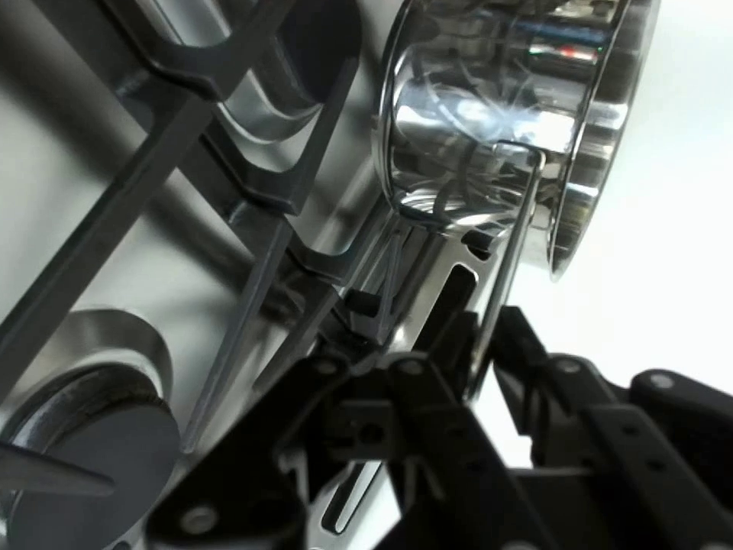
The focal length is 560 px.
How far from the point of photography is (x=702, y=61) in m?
0.578

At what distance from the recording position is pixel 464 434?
95 millimetres

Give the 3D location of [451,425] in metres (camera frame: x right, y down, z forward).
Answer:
(0.015, 0.026, 0.098)

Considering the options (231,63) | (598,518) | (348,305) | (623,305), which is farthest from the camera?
(623,305)

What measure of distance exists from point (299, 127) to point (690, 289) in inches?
16.14

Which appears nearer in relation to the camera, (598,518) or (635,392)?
(598,518)

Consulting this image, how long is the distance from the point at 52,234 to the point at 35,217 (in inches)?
0.45

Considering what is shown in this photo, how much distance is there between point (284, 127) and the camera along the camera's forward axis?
32.9cm

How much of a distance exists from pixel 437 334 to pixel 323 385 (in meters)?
0.324

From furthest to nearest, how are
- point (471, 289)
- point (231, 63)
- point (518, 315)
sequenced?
point (471, 289) > point (231, 63) > point (518, 315)

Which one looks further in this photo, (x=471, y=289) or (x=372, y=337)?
(x=471, y=289)

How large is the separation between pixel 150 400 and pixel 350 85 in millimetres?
175

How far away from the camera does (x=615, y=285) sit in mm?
562

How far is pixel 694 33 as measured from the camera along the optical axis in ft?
1.937

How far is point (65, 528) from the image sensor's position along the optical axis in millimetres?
243

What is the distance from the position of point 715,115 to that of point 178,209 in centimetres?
53.4

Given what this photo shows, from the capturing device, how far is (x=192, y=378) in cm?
34.8

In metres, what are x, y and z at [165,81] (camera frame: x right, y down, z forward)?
(-0.067, -0.065, 0.189)

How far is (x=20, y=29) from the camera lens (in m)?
0.195

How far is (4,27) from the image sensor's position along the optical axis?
192 millimetres

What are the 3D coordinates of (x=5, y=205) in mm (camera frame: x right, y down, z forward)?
(-136, -26, 213)

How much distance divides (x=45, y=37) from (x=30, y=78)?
0.052ft

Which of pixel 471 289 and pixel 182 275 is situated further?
pixel 471 289
